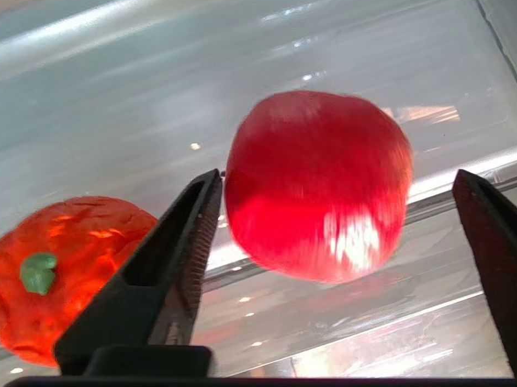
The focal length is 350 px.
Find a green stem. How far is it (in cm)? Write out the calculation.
Position in the image: (38, 272)
Edges: (36, 293), (39, 252)
Size in pixels = √((39 − 36)² + (293 − 252)²) = 41 px
True size ≈ 1.6 cm
Distance from the camera = focal length × true size ÷ size in pixels = 350 × 1.6 ÷ 41 = 13.7 cm
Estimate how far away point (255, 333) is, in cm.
24.2
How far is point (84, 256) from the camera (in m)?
0.140
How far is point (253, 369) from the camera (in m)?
0.237
